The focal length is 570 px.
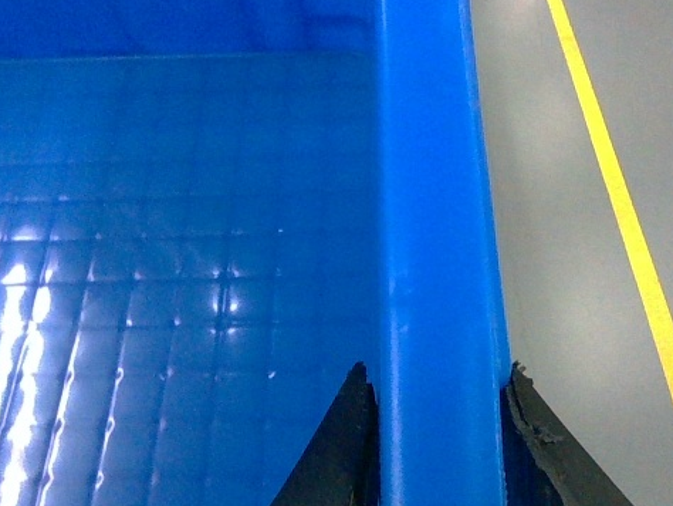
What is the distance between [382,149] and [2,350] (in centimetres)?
22.9

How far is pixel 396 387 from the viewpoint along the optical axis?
0.074m

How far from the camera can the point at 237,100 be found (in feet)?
0.944

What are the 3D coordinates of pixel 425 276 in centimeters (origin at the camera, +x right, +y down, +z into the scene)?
(1.3, 0.3, 8.2)

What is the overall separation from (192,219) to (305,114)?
74 mm

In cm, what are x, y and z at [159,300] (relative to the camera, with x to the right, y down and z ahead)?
(-7.7, 2.1, 25.8)

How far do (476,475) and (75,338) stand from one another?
225 mm

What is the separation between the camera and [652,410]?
38.61 inches

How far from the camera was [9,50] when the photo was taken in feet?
0.999

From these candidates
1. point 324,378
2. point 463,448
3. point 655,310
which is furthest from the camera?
point 655,310

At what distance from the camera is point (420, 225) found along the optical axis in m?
0.084

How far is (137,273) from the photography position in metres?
0.263

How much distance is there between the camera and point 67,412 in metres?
0.242

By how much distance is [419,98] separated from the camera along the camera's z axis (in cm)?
9.2

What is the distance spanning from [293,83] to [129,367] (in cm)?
15.3

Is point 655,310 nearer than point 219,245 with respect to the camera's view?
No

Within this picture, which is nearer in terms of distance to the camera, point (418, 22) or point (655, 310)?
point (418, 22)

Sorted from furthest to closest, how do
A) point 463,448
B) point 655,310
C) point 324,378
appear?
1. point 655,310
2. point 324,378
3. point 463,448

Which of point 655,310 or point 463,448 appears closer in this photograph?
point 463,448

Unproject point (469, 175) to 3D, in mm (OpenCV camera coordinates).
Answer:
(21, -12, 87)

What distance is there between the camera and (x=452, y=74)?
0.093 m

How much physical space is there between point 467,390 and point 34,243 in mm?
256

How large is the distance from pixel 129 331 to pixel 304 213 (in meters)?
0.091
